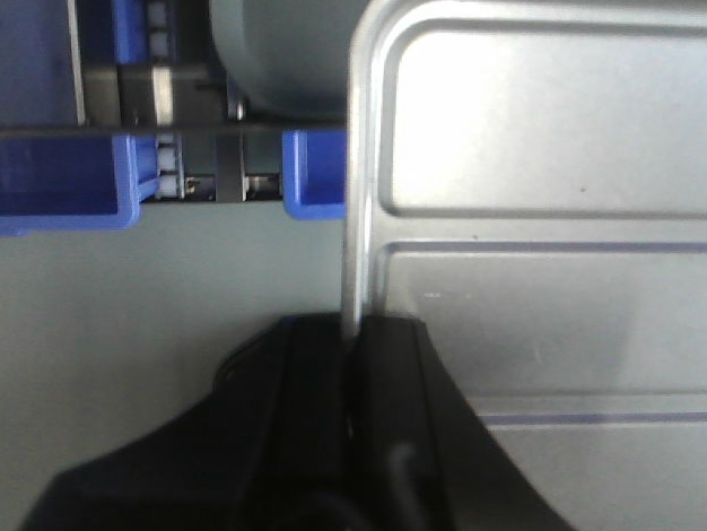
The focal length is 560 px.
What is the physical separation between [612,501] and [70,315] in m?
0.928

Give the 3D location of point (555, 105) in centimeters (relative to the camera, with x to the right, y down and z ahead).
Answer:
(4.3, -3.4, 11.9)

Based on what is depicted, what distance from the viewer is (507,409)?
14.6 cm

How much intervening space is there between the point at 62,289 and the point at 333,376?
3.100 feet

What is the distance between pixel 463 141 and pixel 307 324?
5.1 cm

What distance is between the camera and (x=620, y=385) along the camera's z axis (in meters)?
0.147

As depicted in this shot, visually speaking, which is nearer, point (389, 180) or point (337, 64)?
point (389, 180)

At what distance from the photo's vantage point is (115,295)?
920 millimetres

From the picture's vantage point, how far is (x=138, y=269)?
91.6cm

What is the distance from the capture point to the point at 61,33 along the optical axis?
23.6 cm

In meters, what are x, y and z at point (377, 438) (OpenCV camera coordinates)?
(0.003, 0.024, 0.077)

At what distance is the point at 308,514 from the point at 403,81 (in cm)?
8.2

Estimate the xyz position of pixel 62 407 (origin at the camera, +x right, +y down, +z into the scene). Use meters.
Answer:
(-0.482, 0.235, 0.930)

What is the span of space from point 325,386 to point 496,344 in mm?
64

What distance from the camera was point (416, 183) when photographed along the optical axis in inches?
4.76

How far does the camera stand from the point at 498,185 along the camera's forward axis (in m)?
0.126

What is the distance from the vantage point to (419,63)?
0.367 feet

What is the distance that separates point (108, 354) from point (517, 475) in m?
0.965

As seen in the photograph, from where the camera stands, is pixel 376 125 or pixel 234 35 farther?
pixel 234 35

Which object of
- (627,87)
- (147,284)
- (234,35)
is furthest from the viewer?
(147,284)

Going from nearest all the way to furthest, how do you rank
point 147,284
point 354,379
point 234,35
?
point 354,379, point 234,35, point 147,284

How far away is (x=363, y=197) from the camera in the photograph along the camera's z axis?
11.4 centimetres
